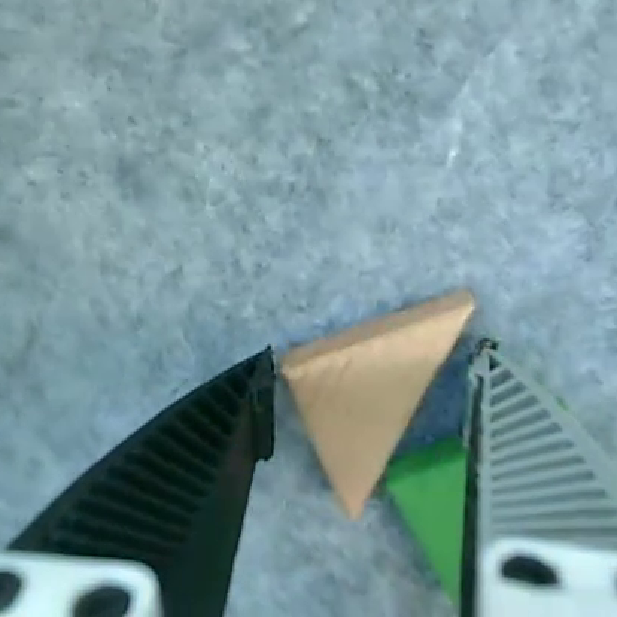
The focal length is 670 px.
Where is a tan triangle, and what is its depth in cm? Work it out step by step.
Location: (361, 379)
Opposite edges: (304, 346), (416, 408)
Span in the image = sqrt((416 - 304)^2 + (408 - 346)^2) = 128 px
Real span: about 2.2 cm
Depth = focal length * real span / span in the image = 670 * 2.2 / 128 = 11.5 cm
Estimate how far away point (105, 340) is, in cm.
12.4
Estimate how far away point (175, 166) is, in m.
0.112
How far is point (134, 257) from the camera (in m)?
0.118
